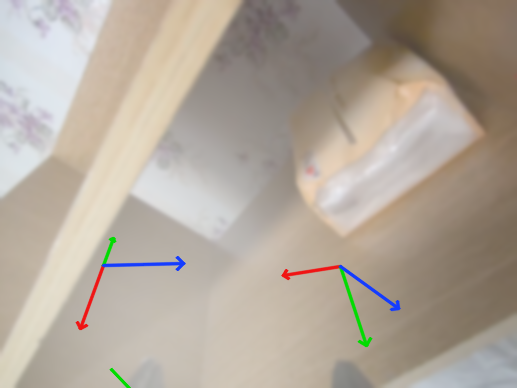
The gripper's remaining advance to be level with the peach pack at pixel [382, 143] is 101 millimeters.
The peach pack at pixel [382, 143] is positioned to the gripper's right.
